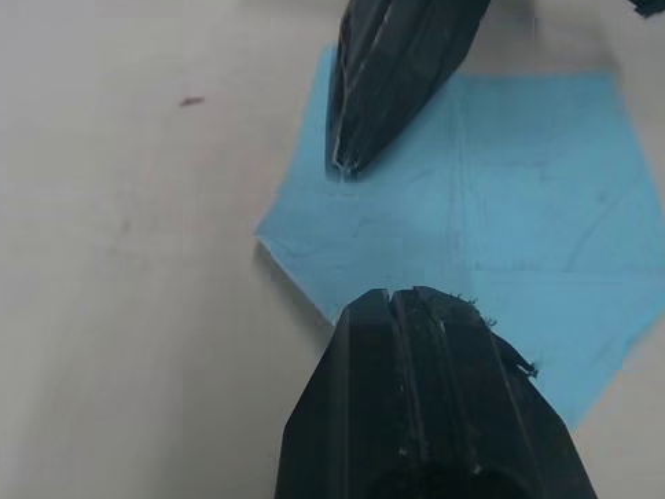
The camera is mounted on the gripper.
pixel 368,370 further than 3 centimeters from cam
Yes
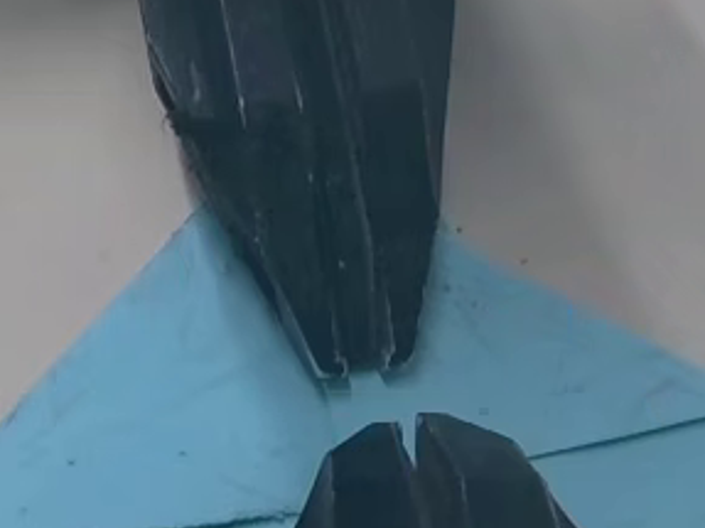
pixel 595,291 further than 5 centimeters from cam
Yes
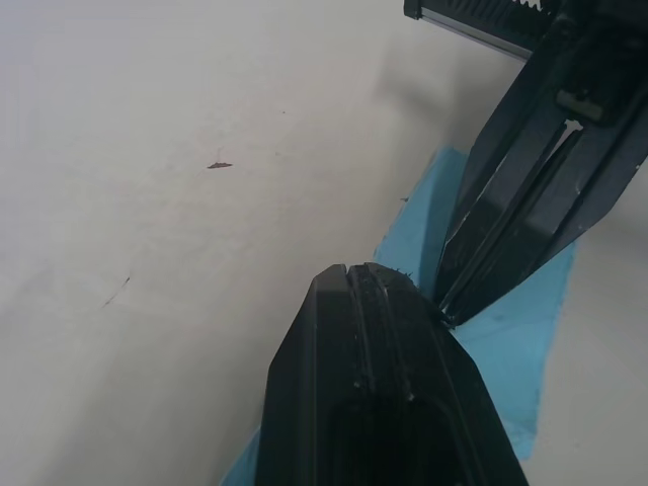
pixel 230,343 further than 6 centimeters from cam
Yes
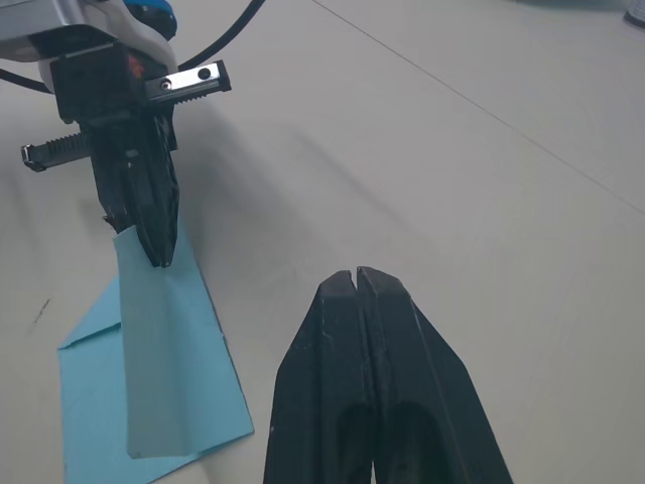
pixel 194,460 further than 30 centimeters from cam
No
